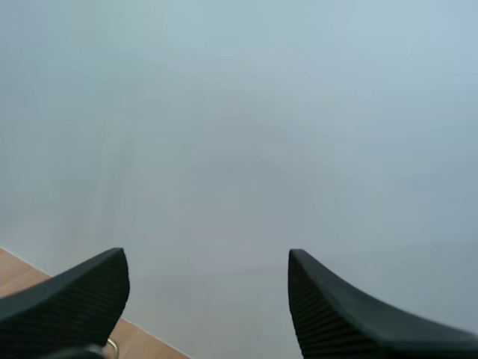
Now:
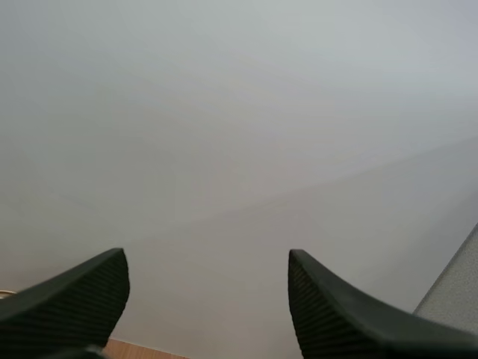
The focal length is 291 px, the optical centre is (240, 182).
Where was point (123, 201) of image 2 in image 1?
[226, 227]
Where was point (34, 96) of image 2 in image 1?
[154, 117]
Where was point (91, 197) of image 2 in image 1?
[195, 220]
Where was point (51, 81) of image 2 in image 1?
[170, 102]
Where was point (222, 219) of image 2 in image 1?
[334, 261]
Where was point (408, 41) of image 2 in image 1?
out of view
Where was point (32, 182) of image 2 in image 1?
[144, 199]
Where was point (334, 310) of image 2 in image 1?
on the gripper
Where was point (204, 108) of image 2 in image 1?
[327, 131]
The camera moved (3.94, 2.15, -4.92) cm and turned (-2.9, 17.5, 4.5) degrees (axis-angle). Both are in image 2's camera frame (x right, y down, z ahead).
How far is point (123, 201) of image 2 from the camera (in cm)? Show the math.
Same point in image 1: (226, 227)
Lens distortion: small
Corrected for the turn = (226, 227) rotated by (2.9, -17.5, -4.5) degrees = (136, 219)
Parallax in y = 219 - 201 = 18 px
Pixels from centre = 219 - 182 = 37 px
Depth = (focal length * move down - pixels from centre * move ahead) / parallax = (291 * 2.15 - 37 * (-4.92)) / 18 = (625.65 - (-182.04)) / 18 = 807.69 / 18 = 44.9 cm
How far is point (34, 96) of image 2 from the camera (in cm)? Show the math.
Same point in image 1: (154, 117)
Lens distortion: small
Corrected for the turn = (154, 117) rotated by (2.9, -17.5, -4.5) degrees = (35, 102)
Parallax in y = 102 - 96 = 6 px, too small to triangulate
Depth by eye: about 38.6 cm
